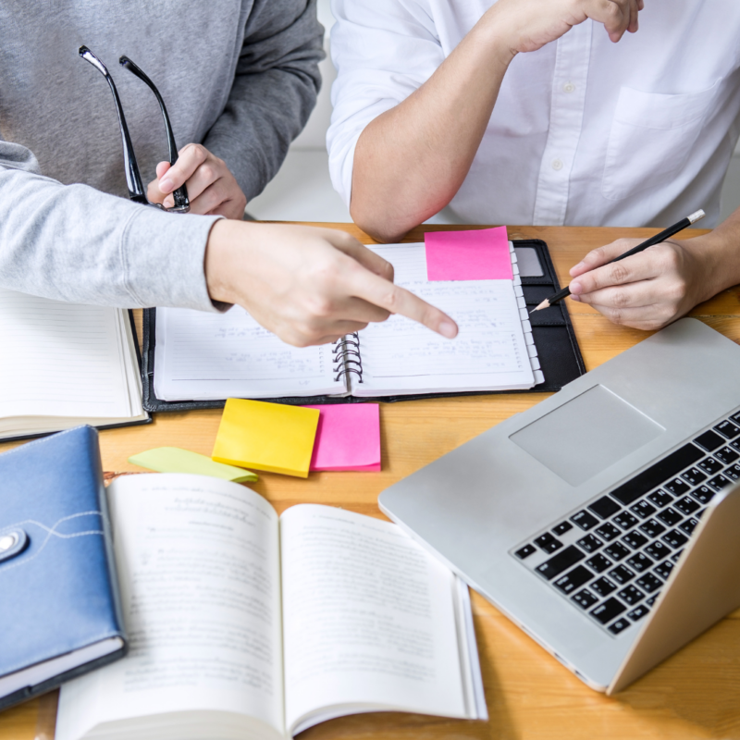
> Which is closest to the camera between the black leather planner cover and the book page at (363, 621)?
the book page
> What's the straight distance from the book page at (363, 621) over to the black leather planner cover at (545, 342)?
0.318 m
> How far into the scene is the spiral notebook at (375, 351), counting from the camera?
0.843 m
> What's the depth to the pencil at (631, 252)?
0.875 m
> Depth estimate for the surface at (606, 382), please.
0.819 m
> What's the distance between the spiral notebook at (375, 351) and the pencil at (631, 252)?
0.237 m
